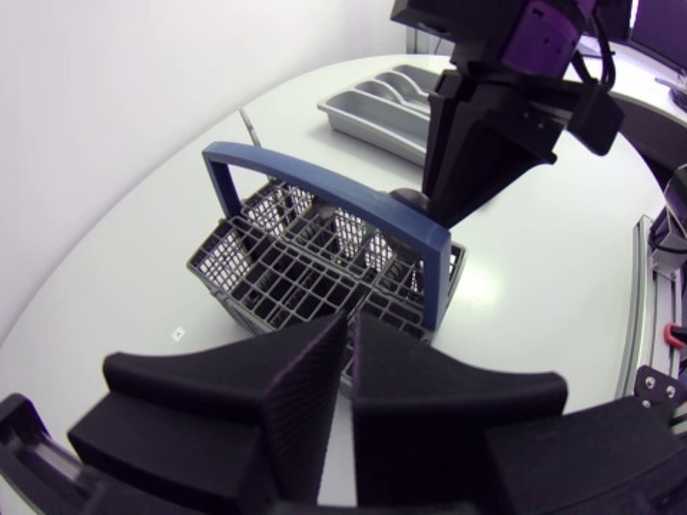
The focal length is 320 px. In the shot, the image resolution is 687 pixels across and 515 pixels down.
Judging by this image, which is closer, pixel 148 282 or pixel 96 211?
pixel 148 282

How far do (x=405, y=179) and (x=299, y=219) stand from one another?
25.6 centimetres

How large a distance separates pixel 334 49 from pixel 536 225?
84.6 centimetres

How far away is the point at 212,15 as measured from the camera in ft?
1.736

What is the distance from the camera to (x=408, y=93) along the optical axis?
638mm

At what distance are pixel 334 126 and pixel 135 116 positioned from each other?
0.423m

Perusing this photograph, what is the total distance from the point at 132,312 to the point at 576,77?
1319mm

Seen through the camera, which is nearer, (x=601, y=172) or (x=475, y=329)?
(x=475, y=329)

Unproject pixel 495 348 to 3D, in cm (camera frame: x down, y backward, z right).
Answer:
(10.4, -32.4, 16.7)

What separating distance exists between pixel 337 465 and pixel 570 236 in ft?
1.420

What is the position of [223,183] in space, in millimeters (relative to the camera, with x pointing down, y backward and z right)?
(-64, -273, -109)

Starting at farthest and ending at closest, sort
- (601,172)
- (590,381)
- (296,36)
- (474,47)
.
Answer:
(296,36) → (601,172) → (590,381) → (474,47)

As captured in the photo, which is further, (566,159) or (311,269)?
(566,159)

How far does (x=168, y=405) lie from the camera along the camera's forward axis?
0.042 meters

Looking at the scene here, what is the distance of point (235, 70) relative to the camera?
0.666m

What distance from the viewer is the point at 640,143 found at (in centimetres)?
143.7

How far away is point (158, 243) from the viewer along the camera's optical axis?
1.554ft

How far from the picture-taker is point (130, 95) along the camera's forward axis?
48.9cm

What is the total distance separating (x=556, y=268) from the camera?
14.55 inches

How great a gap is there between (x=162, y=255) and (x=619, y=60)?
1922 millimetres

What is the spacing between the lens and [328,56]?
88.6cm

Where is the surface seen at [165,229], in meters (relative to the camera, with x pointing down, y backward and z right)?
(-0.042, -0.491, -0.303)

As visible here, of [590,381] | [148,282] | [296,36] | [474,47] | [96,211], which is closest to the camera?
[474,47]
